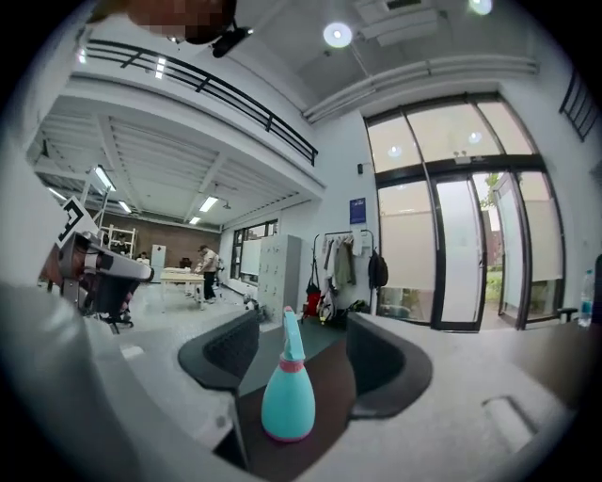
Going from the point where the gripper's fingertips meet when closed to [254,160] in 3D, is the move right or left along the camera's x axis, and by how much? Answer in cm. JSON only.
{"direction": "left", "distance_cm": 64.2}

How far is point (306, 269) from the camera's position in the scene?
286.5 centimetres

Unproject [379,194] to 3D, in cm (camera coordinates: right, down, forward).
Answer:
(140.2, -90.0, 237.1)

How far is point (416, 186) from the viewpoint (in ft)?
6.42

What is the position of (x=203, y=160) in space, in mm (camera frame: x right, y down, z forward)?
(-1676, -1394, 1918)

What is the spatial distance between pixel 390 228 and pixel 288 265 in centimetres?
196.8

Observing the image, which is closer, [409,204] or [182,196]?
[409,204]

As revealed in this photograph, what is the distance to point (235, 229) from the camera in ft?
17.47

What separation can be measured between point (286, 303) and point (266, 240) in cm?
140.7

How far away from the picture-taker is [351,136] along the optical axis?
100.12 inches

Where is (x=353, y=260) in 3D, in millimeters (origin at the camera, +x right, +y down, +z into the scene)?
(808, 275, 2230)

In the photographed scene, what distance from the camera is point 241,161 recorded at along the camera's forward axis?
1.69 m

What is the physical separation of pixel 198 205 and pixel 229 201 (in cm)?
95.3

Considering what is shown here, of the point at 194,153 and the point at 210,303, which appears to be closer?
the point at 194,153

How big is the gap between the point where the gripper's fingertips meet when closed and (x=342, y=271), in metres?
1.89

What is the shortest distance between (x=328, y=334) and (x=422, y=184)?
9.172 ft

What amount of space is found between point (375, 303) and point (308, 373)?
2.25 metres

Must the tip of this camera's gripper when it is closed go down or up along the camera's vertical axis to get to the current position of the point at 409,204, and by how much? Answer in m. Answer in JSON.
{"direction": "up", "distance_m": 0.697}

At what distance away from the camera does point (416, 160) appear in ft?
6.33

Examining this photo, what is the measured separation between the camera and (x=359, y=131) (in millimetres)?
2438

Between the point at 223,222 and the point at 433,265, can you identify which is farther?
the point at 223,222

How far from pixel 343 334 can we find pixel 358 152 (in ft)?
10.31

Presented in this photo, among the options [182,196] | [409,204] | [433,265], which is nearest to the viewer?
[433,265]

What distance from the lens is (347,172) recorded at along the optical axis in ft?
8.24

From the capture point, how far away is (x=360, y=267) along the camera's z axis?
2.15m

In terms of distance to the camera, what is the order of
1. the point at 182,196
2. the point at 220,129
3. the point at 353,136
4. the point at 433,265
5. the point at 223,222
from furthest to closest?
the point at 223,222 > the point at 182,196 > the point at 353,136 > the point at 433,265 > the point at 220,129

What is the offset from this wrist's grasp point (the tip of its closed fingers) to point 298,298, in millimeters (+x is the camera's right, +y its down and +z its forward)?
(-90, 1114, 2774)
